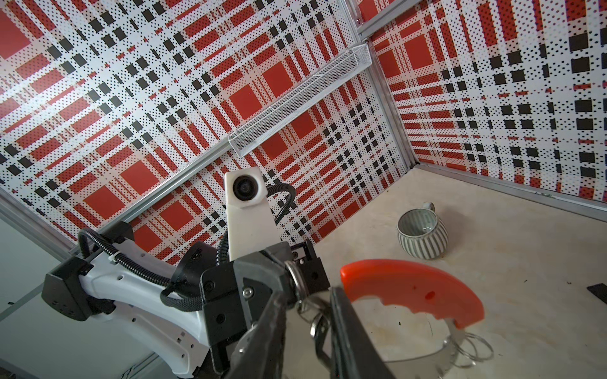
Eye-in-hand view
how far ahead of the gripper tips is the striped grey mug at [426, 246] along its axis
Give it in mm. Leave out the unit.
281

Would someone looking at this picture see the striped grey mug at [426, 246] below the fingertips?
no

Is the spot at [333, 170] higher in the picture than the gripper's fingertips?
yes

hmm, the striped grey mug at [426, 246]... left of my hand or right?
right

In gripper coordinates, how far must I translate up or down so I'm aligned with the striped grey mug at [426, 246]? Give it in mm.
223 down

